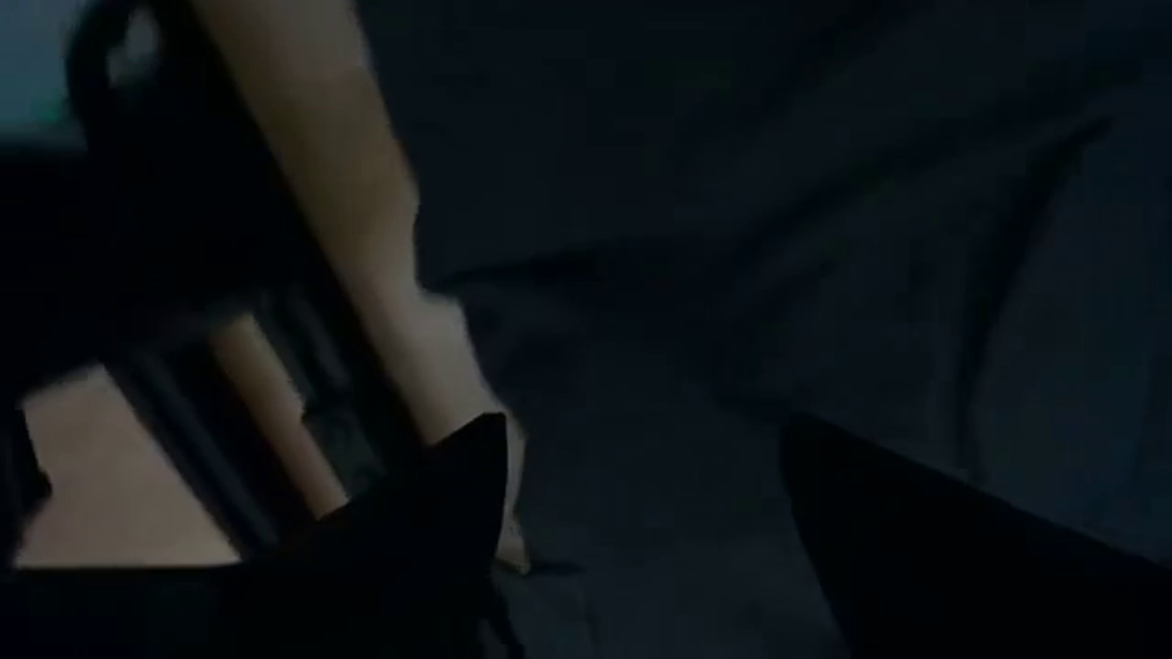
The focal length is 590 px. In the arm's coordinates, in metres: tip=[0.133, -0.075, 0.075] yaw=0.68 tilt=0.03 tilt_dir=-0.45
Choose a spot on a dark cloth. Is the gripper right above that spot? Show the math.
Dark cloth: at (879, 238)
Going straight down, the gripper lands at: (624, 324)
Error right in the image ≈ 0.063 m
Error up in the image ≈ 0.026 m
Image right, in the arm's axes = (cos(yaw), sin(yaw)) = (cos(0.68), sin(0.68)) = (0.778, 0.629)
Image up, in the arm's axes = (-sin(yaw), cos(yaw)) = (-0.629, 0.778)
Move = error right × image right + error up × image up = 0.063 × (0.778, 0.629) + 0.026 × (-0.629, 0.778) = (0.033, 0.060) m
Goal = tip + move = (0.133, -0.075) + (0.033, 0.060) = (0.166, -0.015) m
Distance to move = √(0.033² + 0.060²) = 0.068 m
Lined up (within 0.02 m)? 0.068 ≥ 0.02, so no
